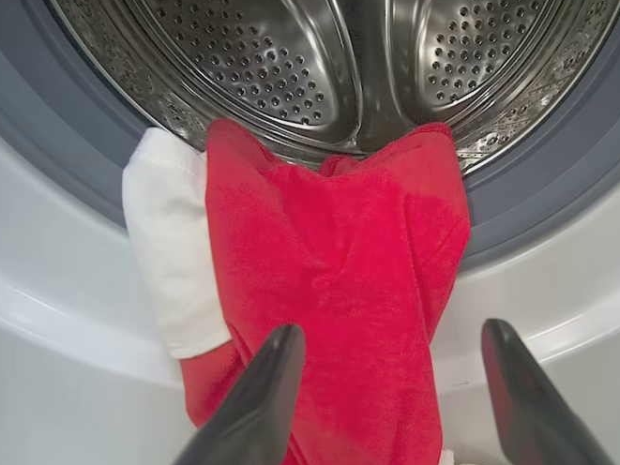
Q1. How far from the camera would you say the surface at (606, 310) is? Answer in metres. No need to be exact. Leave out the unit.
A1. 0.24

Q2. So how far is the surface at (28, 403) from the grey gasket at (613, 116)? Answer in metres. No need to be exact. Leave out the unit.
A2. 0.37

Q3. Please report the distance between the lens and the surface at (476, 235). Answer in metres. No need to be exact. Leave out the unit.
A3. 0.24

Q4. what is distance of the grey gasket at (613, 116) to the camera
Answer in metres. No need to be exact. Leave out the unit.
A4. 0.20

